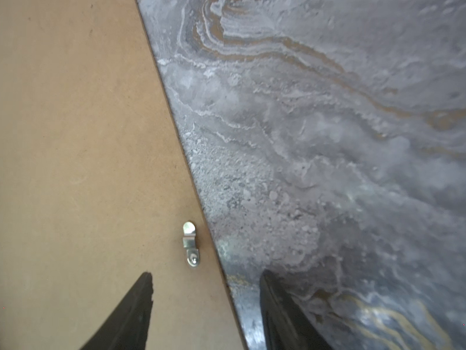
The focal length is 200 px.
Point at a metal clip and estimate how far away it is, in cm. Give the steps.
Location: (192, 252)
Edge pixels: (187, 222), (193, 266)
Apparent size = sqrt((193 - 187)^2 + (266 - 222)^2) = 44 px
Actual size ≈ 2.4 cm
Depth = focal length * actual size / apparent size = 200 * 2.4 / 44 = 10.9 cm
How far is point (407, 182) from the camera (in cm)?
7.4
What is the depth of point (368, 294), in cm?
7.9
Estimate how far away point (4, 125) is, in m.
0.200
